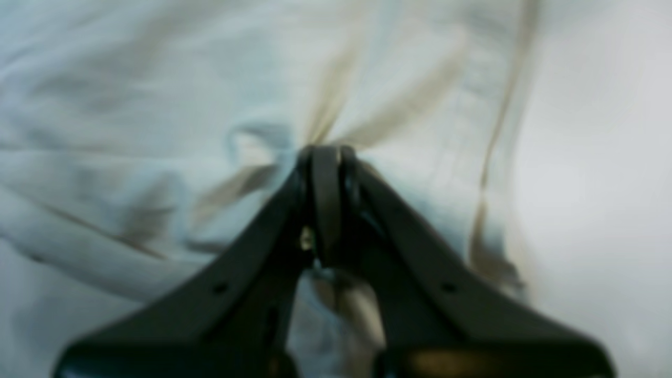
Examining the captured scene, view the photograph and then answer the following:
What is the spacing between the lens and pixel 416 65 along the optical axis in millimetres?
114

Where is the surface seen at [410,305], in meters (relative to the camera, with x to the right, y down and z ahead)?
(0.017, 0.026, 0.065)

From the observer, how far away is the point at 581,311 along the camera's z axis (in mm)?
100

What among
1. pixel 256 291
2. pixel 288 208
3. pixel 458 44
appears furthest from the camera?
pixel 458 44

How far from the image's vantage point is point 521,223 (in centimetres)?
10.3

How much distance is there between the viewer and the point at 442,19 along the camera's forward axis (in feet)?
0.371

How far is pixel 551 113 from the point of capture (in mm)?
105

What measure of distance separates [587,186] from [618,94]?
36 millimetres

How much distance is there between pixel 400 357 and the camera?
3.8cm

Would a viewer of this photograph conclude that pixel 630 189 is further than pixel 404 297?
Yes

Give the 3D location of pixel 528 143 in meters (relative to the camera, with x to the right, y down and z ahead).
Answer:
(0.071, -0.017, 0.106)

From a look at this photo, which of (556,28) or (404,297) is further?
(556,28)

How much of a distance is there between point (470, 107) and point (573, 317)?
0.084 m

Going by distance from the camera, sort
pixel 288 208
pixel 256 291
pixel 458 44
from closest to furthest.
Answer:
pixel 256 291, pixel 288 208, pixel 458 44

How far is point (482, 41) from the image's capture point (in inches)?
4.39

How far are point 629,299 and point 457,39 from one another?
113mm

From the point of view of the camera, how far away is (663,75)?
4.02 inches

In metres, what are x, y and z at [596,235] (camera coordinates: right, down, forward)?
(0.092, 0.016, 0.101)

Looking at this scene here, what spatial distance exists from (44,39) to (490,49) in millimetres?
194

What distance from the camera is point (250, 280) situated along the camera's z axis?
6.1cm

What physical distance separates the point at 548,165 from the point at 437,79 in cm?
5.2

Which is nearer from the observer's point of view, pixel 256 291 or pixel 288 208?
pixel 256 291
